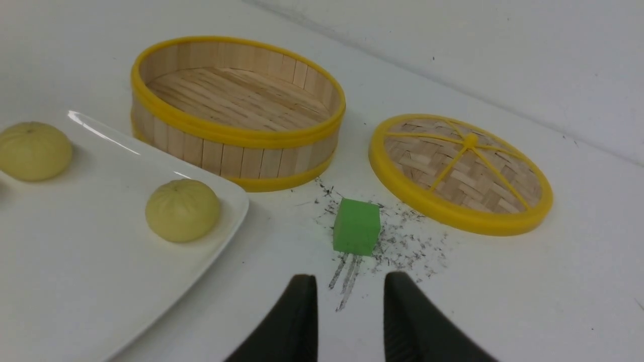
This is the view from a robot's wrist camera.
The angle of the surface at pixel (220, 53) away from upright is 8 degrees.
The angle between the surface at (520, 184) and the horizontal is 14 degrees.
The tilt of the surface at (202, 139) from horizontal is 90 degrees.
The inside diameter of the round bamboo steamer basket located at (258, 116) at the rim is 21.3 cm.
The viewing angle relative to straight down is 54 degrees.
